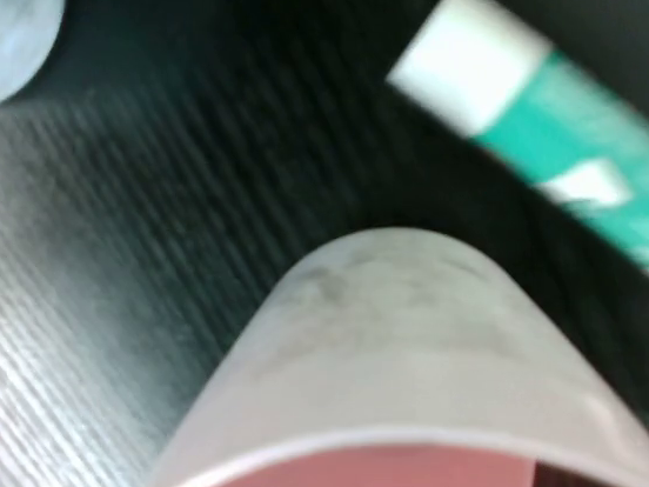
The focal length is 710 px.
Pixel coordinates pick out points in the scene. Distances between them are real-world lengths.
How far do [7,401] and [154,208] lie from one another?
7.2cm

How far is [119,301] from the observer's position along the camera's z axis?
0.188m

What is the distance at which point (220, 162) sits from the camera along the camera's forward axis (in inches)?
6.95

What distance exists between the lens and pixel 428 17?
163 millimetres

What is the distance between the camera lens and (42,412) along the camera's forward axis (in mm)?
197

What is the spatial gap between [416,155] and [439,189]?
10mm

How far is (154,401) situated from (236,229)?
55 mm

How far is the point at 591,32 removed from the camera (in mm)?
158

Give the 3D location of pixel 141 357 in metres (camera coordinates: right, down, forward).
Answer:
(-0.050, 0.031, 0.191)

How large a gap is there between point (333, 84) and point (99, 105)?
0.058 meters

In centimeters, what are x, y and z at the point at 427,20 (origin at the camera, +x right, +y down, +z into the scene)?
(2.3, -5.0, 16.3)

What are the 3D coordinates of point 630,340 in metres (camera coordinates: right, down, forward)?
(0.076, 0.024, 0.179)

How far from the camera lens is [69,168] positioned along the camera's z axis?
18.0cm

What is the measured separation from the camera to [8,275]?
0.617 ft

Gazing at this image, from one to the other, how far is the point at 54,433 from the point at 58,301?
0.130 feet

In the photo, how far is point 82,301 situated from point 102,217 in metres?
0.025

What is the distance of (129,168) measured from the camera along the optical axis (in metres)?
0.178

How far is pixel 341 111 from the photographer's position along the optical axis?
17.1 cm
